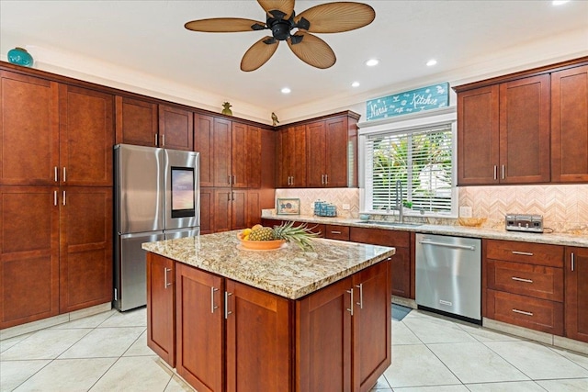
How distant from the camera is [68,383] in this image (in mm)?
2070

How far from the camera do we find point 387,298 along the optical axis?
6.48ft

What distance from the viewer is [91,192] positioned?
3152 millimetres

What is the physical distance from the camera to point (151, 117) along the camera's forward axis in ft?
11.9

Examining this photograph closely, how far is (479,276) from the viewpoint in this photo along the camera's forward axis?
2908 millimetres

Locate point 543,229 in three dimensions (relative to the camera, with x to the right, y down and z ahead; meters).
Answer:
(2.57, 0.34, 2.98)

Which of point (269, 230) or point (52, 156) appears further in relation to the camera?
point (52, 156)

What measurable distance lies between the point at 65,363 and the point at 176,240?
4.25ft

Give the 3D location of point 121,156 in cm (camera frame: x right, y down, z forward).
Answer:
(-191, -44, 320)

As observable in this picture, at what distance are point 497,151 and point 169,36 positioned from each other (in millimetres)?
3545

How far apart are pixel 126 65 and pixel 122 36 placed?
0.78 metres

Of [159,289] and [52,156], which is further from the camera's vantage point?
[52,156]

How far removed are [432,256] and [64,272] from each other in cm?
393

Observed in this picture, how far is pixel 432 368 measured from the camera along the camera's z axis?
2.25 metres

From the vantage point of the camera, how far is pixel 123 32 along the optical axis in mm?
2770

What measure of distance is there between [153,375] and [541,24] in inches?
175

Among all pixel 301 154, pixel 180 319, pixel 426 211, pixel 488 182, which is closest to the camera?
pixel 180 319

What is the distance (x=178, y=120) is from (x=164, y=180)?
2.92ft

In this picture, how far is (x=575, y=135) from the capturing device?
2.64 m

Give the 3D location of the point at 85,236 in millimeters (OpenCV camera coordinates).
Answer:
(-2251, 437, 3121)

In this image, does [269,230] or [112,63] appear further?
[112,63]

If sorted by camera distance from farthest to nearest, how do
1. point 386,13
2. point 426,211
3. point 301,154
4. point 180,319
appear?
point 301,154 > point 426,211 > point 386,13 > point 180,319

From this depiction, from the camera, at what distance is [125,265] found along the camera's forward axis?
10.7 ft
